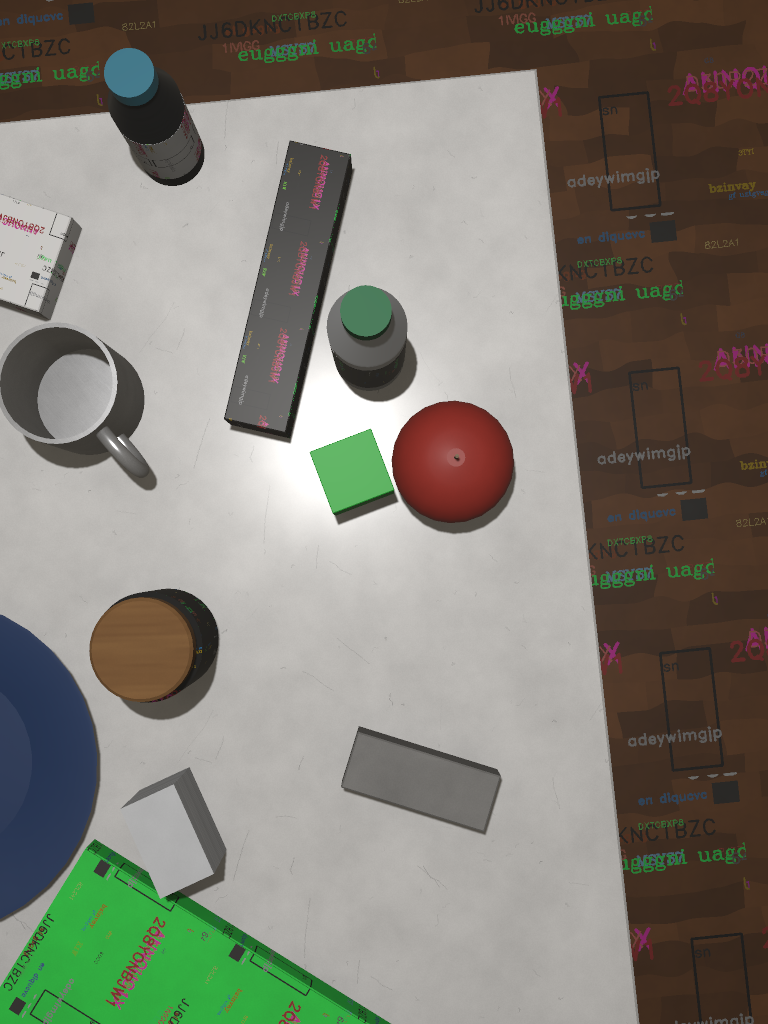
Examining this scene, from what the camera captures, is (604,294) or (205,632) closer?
(205,632)

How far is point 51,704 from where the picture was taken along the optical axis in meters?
0.778

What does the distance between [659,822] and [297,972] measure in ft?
2.661

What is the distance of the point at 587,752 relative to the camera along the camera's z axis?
788 millimetres

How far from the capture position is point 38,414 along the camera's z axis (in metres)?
0.790

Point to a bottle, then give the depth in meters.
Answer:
(367, 337), 0.653 meters

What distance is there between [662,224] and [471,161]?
0.762 m

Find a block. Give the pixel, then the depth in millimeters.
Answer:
[421,778], 761 millimeters

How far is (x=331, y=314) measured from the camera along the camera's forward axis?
69.0 cm

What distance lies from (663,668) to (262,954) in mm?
839

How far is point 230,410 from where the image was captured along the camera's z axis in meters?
0.761

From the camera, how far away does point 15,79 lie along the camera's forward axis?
149.6 centimetres

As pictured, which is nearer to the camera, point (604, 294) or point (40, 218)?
point (40, 218)

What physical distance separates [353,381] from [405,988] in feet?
1.394

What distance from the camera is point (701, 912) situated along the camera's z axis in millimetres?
1455

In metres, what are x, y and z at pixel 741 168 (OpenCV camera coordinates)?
(0.477, -0.458, 1.491)

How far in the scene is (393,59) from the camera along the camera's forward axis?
1.497 m

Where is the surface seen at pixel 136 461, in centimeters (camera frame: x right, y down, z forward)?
(-16.2, -3.3, 73.4)

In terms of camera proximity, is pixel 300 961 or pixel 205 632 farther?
pixel 300 961
